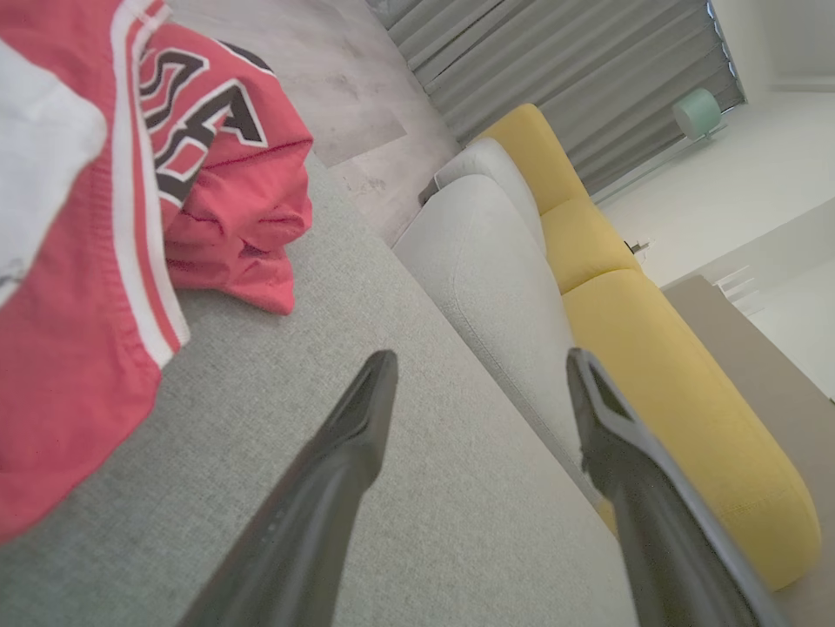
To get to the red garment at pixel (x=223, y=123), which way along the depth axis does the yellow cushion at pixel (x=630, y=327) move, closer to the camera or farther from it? Closer.
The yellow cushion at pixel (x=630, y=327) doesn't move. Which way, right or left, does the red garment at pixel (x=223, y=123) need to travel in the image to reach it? Right.
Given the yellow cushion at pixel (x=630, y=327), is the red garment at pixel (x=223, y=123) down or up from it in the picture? Up.
